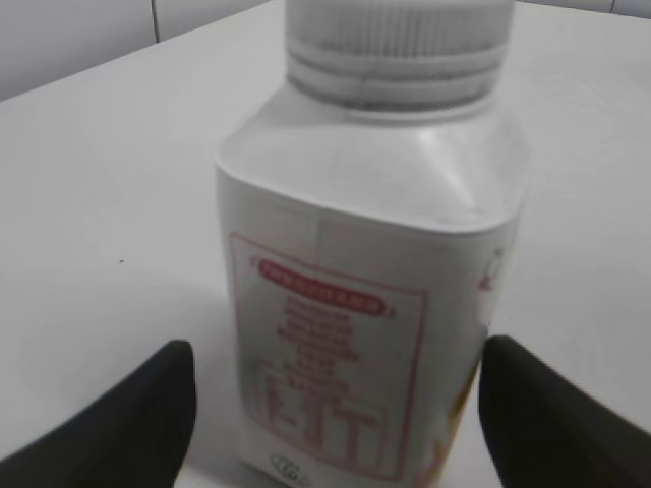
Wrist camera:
- Can you tell how far the spot at 18,289 is from the camera? Report lengths in centimetres.
- Approximately 18.0 centimeters
- Where along the depth axis is the spot at 227,422, counting from the camera? Report lengths in centimetres.
- Approximately 14.4 centimeters
- Depth estimate for the spot at 25,217, please. Report lengths in centimetres.
- Approximately 21.6 centimeters
